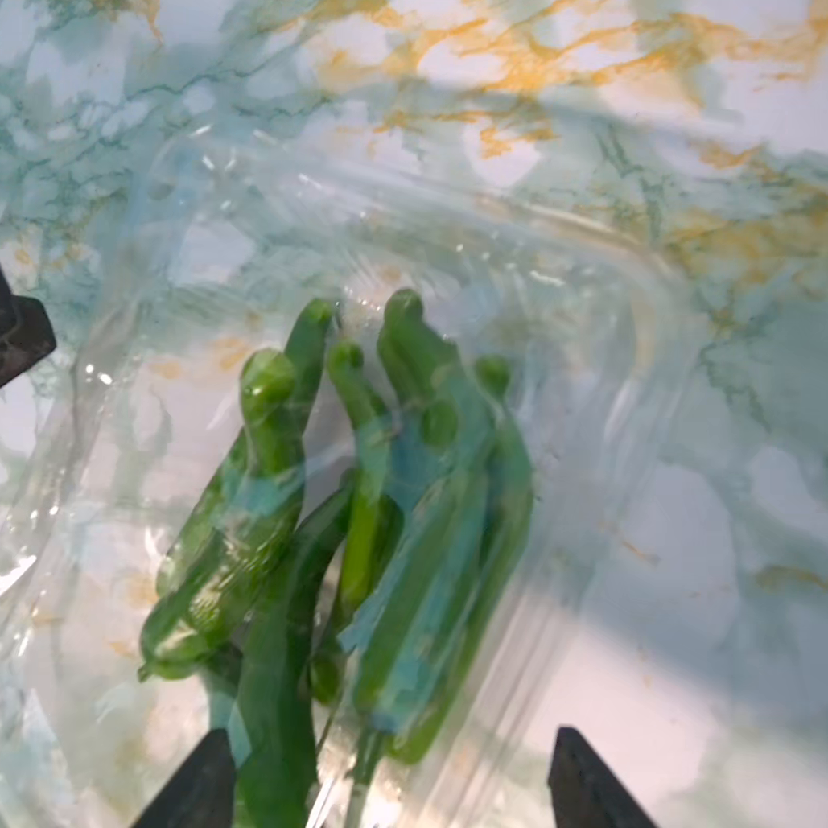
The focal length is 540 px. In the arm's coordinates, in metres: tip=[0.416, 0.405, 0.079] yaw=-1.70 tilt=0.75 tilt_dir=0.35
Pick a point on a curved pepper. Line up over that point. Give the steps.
Curved pepper: at (194, 618)
Spot straight below the gripper: (466, 686)
Error right in the image ≈ -0.063 m
Error up in the image ≈ 0.018 m
Image right, in the arm's axes = (cos(yaw), sin(yaw)) = (cos(-1.70), sin(-1.70)) = (-0.129, -0.992)
Image up, in the arm's axes = (-sin(yaw), cos(yaw)) = (0.992, -0.129)
Move = error right × image right + error up × image up = -0.063 × (-0.129, -0.992) + 0.018 × (0.992, -0.129) = (0.026, 0.060) m
New position = tip + move = (0.416, 0.405) + (0.026, 0.060) = (0.442, 0.465) m
Length of the move = √(0.026² + 0.060²) = 0.065 m
Lined up already (within 0.02 m)? 0.065 ≥ 0.02, so no
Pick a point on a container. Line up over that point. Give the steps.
Container: at (258, 226)
Spot straight below the gripper: (466, 686)
Error right in the image ≈ -0.076 m
Error up in the image ≈ 0.148 m
Image right, in the arm's axes = (cos(yaw), sin(yaw)) = (cos(-1.70), sin(-1.70)) = (-0.129, -0.992)
Image up, in the arm's axes = (-sin(yaw), cos(yaw)) = (0.992, -0.129)
Move = error right × image right + error up × image up = -0.076 × (-0.129, -0.992) + 0.148 × (0.992, -0.129) = (0.157, 0.056) m
New position = tip + move = (0.416, 0.405) + (0.157, 0.056) = (0.573, 0.461) m
Length of the move = √(0.157² + 0.056²) = 0.167 m
Lined up already (within 0.02 m)? 0.167 ≥ 0.02, so no
